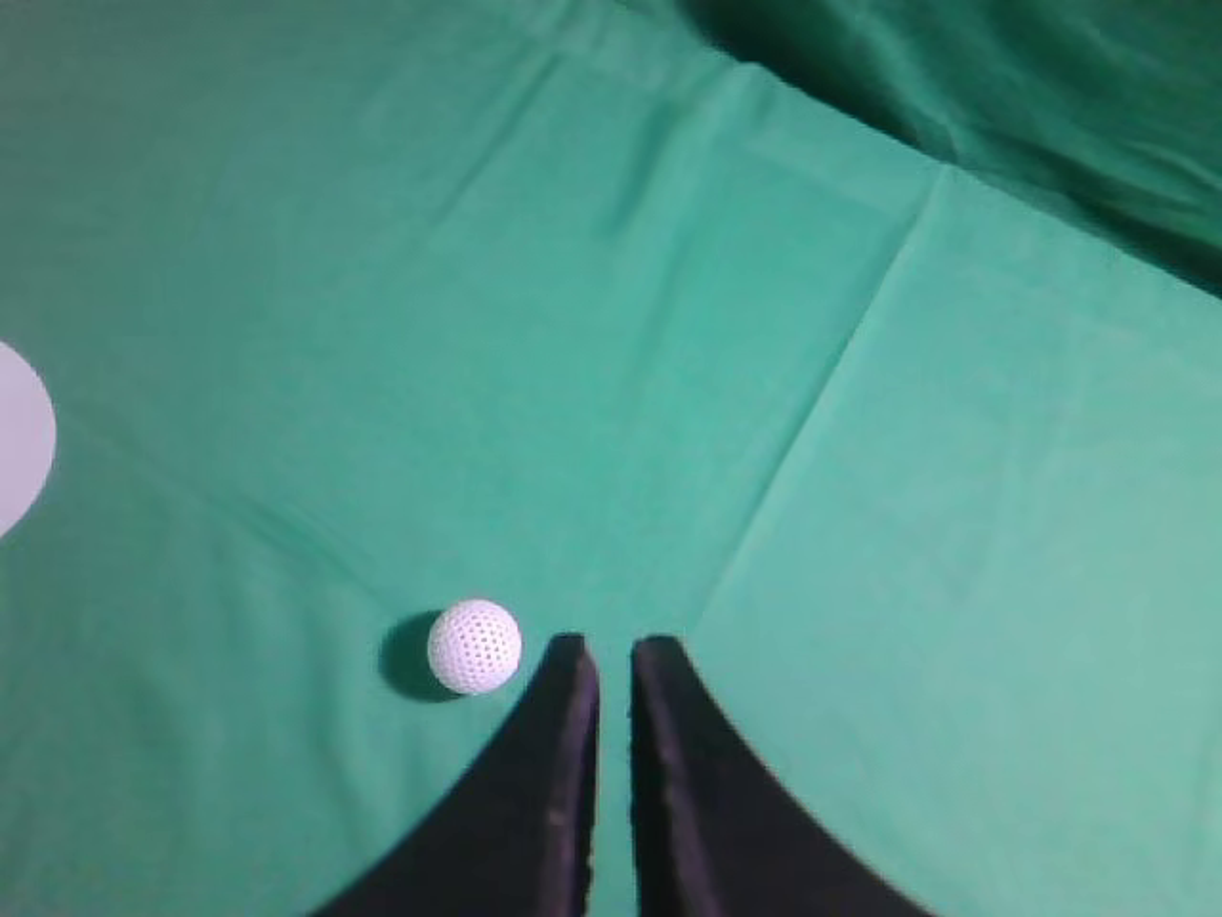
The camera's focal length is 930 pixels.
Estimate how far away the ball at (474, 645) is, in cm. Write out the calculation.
Actual size ≈ 3.9 cm
Endpoints: (474, 600), (474, 694)
Size in pixels = 694 − 600 = 94 px
Distance from the camera = focal length × actual size ÷ size in pixels = 930 × 3.9 ÷ 94 = 38.6 cm
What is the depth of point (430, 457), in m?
0.467
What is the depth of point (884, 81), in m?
0.548
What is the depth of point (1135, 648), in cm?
44.2
